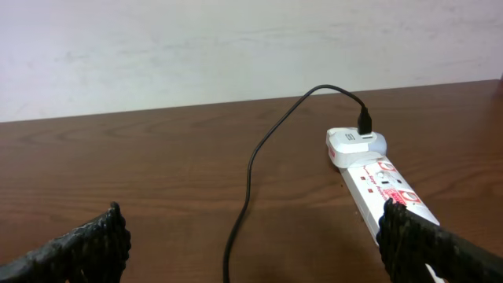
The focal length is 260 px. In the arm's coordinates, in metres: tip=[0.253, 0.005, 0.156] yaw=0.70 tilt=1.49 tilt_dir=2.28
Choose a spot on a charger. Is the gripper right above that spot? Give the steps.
Charger: at (250, 168)
Going straight down, the gripper lands: below the picture
Offset right in the picture ≈ -0.018 m
Offset up in the picture ≈ 0.250 m
Picture right, in the arm's axes = (cos(yaw), sin(yaw)) = (cos(0.70), sin(0.70)) = (0.765, 0.644)
Picture up, in the arm's axes = (-sin(yaw), cos(yaw)) = (-0.644, 0.765)
Move = offset right × picture right + offset up × picture up = -0.018 × (0.765, 0.644) + 0.250 × (-0.644, 0.765) = (-0.175, 0.180) m
Goal = tip + move = (0.253, 0.005) + (-0.175, 0.180) = (0.078, 0.185) m
Distance to move = √((-0.175)² + 0.180²) = 0.251 m
Lined up (within 0.02 m)? 0.251 ≥ 0.02, so no
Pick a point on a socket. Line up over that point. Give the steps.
Socket: at (384, 182)
Going straight down, the gripper lands: below the picture
Offset right in the picture ≈ 0.147 m
Offset up in the picture ≈ 0.178 m
Picture right, in the arm's axes = (cos(yaw), sin(yaw)) = (cos(0.70), sin(0.70)) = (0.765, 0.644)
Picture up, in the arm's axes = (-sin(yaw), cos(yaw)) = (-0.644, 0.765)
Move = offset right × picture right + offset up × picture up = 0.147 × (0.765, 0.644) + 0.178 × (-0.644, 0.765) = (-0.002, 0.231) m
Goal = tip + move = (0.253, 0.005) + (-0.002, 0.231) = (0.251, 0.236) m
Distance to move = √((-0.002)² + 0.231²) = 0.231 m
Lined up before moving (within 0.02 m)? 0.231 ≥ 0.02, so no
